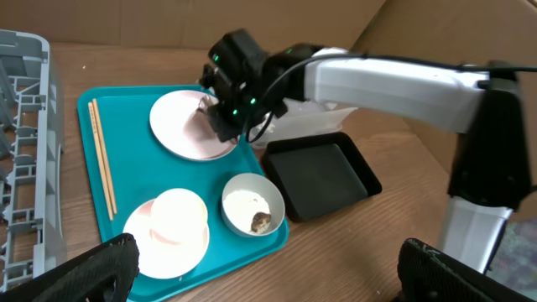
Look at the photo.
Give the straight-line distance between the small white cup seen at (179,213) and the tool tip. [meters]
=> About 0.316 m from the small white cup seen at (179,213).
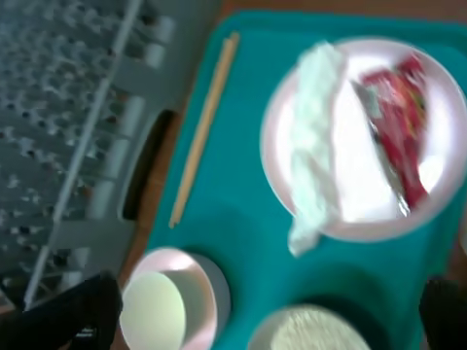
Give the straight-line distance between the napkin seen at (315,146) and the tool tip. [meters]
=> About 0.237 m from the napkin seen at (315,146).
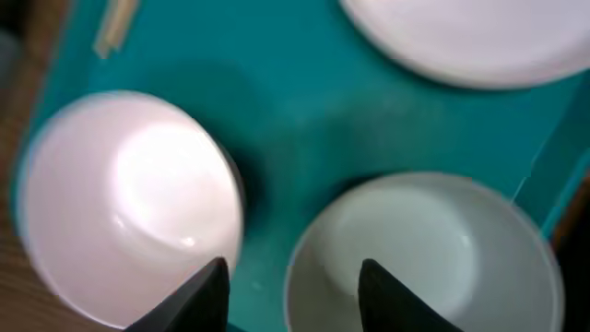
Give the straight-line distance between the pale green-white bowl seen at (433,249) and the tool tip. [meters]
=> About 0.113 m from the pale green-white bowl seen at (433,249).
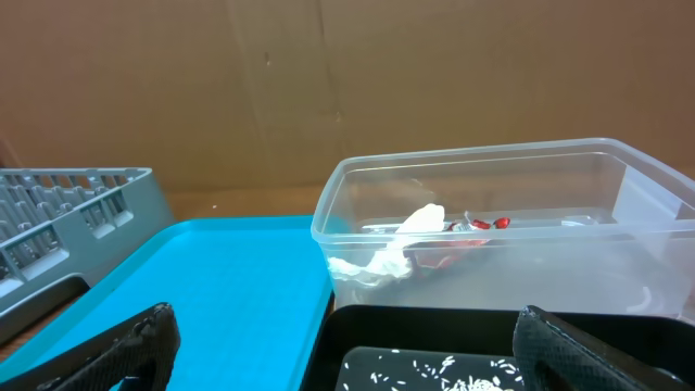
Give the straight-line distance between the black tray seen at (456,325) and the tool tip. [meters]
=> About 0.220 m from the black tray seen at (456,325).
